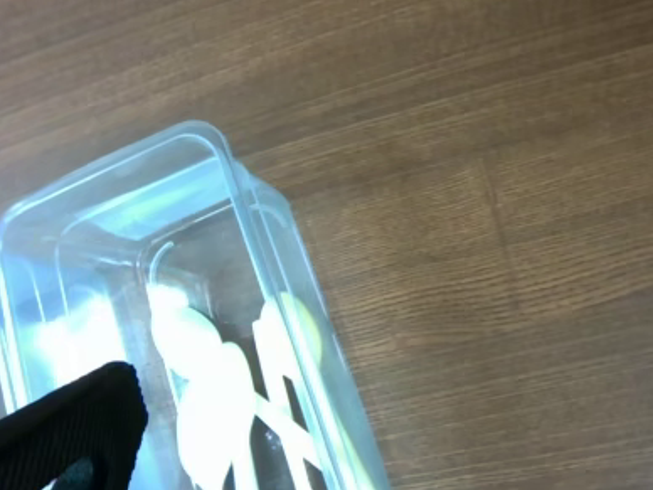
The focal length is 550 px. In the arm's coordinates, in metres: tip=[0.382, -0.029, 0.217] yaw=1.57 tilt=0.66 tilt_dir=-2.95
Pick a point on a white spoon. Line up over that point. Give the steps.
White spoon: pixel (217, 404)
Going straight down, the gripper lands at: (465, 338)
Offset right in the image ≈ -0.148 m
Offset up in the image ≈ -0.041 m
Image right, in the arm's axes = (cos(yaw), sin(yaw)) = (cos(1.57), sin(1.57)) = (0.001, 1.000)
Image up, in the arm's axes = (-sin(yaw), cos(yaw)) = (-1.000, 0.001)
Move = offset right * image right + offset up * image up = -0.148 * (0.001, 1.000) + (-0.041) * (-1.000, 0.001) = (0.041, -0.148) m
Goal = tip + move = (0.382, -0.029) + (0.041, -0.148) = (0.423, -0.177) m
Length of the move = sqrt(0.041^2 + (-0.148)^2) = 0.154 m
Lined up already (within 0.02 m)? 0.154 >= 0.02, so no
